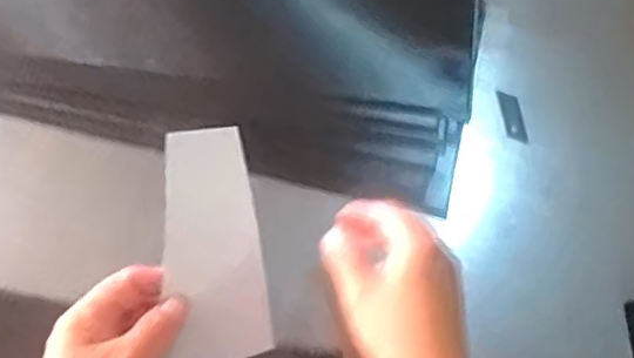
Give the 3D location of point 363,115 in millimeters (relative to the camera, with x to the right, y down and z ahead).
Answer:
(40, -54, 568)

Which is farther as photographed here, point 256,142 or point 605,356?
point 256,142

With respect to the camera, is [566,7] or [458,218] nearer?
[458,218]

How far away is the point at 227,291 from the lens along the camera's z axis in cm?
43.1

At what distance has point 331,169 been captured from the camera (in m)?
0.555

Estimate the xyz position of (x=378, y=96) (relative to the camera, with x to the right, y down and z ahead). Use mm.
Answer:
(53, -71, 571)

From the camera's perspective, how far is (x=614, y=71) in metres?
0.575

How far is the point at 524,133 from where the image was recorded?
1.807 feet

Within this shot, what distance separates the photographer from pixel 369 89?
0.574m

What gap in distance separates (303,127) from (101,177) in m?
0.167

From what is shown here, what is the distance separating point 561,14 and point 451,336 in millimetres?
350

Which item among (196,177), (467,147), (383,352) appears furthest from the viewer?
(467,147)

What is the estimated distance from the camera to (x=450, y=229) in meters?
0.526

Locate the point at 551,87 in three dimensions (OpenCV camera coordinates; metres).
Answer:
(0.203, -0.080, 0.567)

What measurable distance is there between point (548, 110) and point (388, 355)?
0.294 m

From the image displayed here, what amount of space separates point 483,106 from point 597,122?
10.1 centimetres

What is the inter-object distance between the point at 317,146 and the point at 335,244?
0.163 meters

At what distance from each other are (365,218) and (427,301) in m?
0.069

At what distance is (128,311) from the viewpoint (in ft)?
1.309

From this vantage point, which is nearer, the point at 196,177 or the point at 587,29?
the point at 196,177

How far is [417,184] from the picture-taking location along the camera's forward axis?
535mm

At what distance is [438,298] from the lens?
1.257 feet

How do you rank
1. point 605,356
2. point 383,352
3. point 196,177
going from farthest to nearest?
1. point 605,356
2. point 196,177
3. point 383,352
